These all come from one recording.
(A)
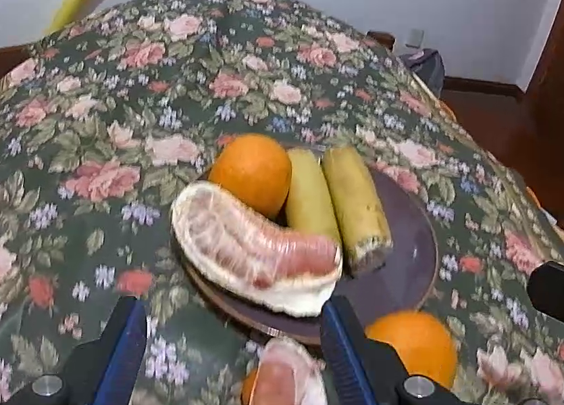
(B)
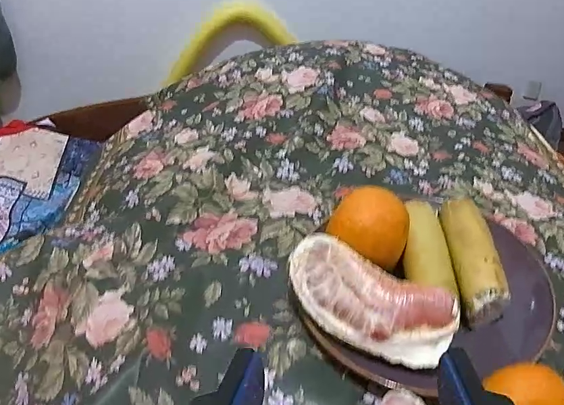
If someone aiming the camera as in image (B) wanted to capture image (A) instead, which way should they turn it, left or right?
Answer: right
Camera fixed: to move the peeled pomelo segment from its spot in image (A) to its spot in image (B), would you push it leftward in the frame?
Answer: no
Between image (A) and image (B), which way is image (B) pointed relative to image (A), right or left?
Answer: left
